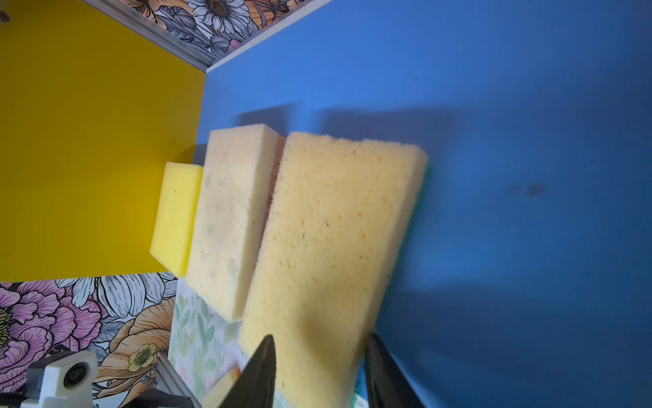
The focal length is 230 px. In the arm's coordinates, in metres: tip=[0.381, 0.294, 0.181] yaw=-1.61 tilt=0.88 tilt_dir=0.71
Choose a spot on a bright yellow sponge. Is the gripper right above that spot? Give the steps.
Bright yellow sponge: pixel (182, 176)
Where the gripper would land: (319, 345)
Offset right in the image ~ -0.145 m
Offset up in the image ~ 0.094 m
Image right, in the arm's axes = (cos(yaw), sin(yaw)) = (cos(-1.61), sin(-1.61)) = (-0.039, -0.999)
Image up, in the arm's axes = (-sin(yaw), cos(yaw)) = (0.999, -0.039)
Move = offset right * image right + offset up * image up = -0.145 * (-0.039, -0.999) + 0.094 * (0.999, -0.039) = (0.100, 0.141) m
Target = tip + move = (0.381, 0.294) + (0.100, 0.141) = (0.481, 0.435) m
Distance to move = sqrt(0.100**2 + 0.141**2) = 0.173 m
Lined up (within 0.02 m)? 0.173 >= 0.02, so no
